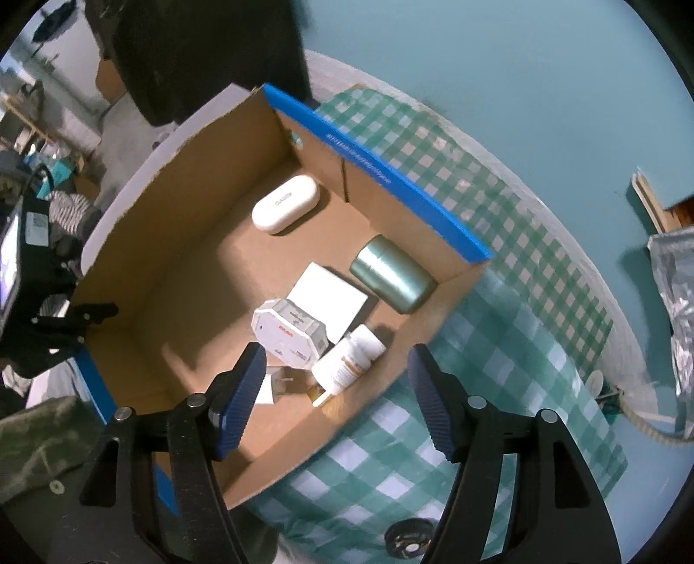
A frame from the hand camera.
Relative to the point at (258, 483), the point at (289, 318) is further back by 0.066 m.
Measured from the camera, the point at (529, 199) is 0.557 m away.
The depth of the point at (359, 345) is 0.201 m.
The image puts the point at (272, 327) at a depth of 0.212 m.
